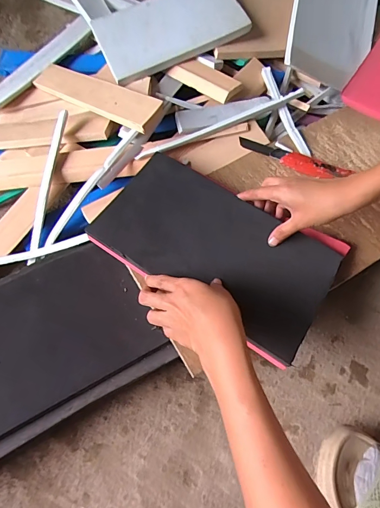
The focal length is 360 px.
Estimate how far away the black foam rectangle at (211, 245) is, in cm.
44.4
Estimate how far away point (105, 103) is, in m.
0.549
